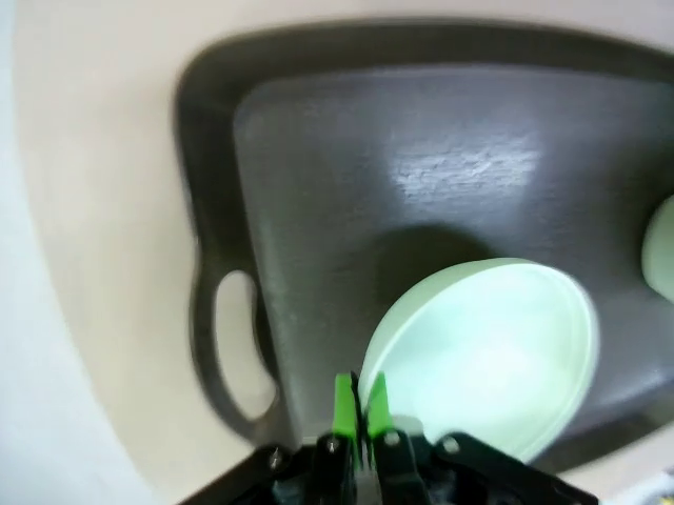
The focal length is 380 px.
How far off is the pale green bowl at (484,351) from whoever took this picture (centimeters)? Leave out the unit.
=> 16.9
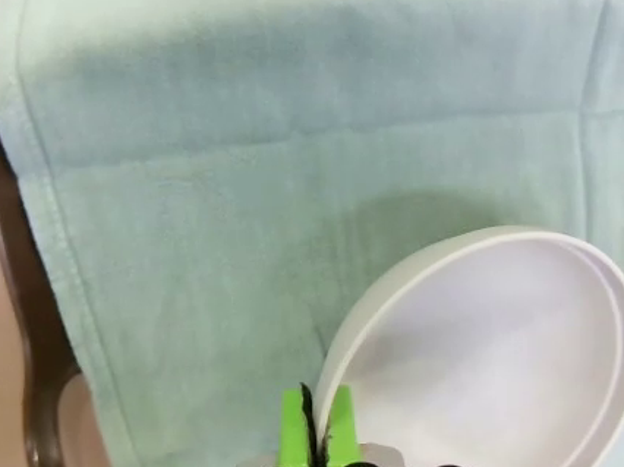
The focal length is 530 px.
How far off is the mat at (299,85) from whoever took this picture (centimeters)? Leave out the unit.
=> 16.1
